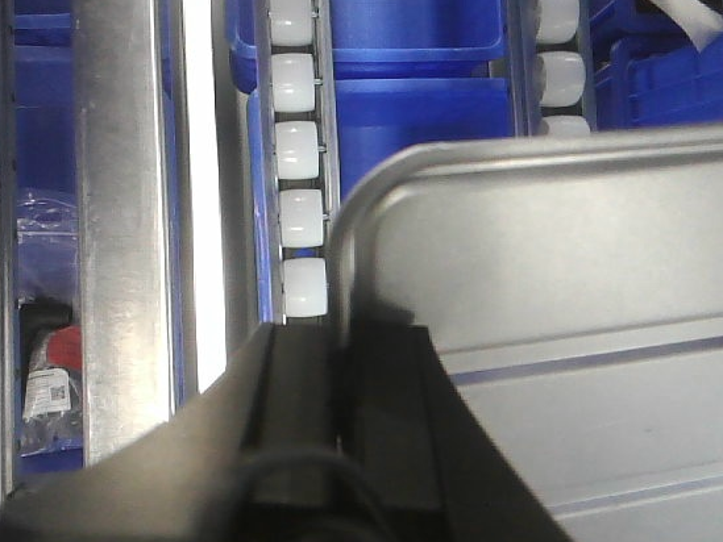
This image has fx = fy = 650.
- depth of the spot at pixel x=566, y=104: 37.2 centimeters
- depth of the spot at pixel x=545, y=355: 13.9 centimeters
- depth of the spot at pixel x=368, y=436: 8.5 centimeters
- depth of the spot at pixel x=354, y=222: 11.9 centimeters
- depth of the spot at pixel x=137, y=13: 27.4 centimeters
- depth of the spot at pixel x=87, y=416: 25.2 centimeters
